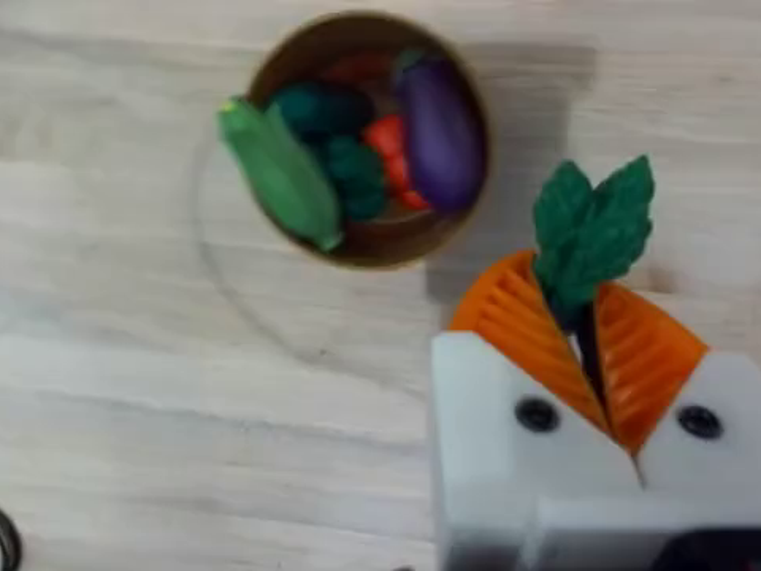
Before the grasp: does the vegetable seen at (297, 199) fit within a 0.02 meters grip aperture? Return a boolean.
False
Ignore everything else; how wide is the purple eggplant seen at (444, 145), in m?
0.044 meters.
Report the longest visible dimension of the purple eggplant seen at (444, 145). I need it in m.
0.089 meters.
